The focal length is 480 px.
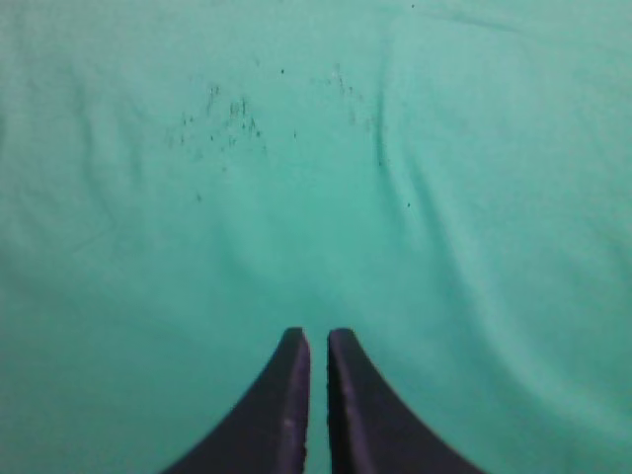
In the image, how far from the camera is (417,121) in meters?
0.291

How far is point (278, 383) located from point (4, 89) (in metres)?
0.303

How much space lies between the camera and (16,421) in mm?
247

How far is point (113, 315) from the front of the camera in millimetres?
262

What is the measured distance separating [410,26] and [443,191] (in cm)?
11.2

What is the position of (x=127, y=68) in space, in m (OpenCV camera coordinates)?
(-0.119, -0.094, 0.305)

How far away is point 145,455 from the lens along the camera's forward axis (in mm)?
242

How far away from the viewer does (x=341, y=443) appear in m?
0.087

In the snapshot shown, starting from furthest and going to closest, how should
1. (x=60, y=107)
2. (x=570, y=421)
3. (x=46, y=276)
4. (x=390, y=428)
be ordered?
(x=60, y=107) → (x=46, y=276) → (x=570, y=421) → (x=390, y=428)

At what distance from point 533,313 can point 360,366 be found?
19.5 cm

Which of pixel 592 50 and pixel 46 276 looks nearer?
pixel 46 276

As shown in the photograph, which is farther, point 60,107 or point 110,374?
point 60,107

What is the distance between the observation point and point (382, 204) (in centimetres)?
27.6

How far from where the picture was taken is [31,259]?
0.271m

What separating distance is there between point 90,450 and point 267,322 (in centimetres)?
10.6

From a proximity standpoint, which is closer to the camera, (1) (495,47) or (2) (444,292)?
(2) (444,292)

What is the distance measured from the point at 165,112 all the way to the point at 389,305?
0.578 ft

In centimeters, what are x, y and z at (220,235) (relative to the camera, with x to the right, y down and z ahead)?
(-5.5, 0.9, 27.3)

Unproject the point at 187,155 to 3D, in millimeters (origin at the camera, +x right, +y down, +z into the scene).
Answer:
(-78, -38, 288)

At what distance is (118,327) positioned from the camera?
0.853 ft

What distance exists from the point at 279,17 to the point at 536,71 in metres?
0.164

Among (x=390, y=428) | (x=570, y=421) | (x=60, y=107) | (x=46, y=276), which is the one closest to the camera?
(x=390, y=428)

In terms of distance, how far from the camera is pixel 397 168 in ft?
0.927
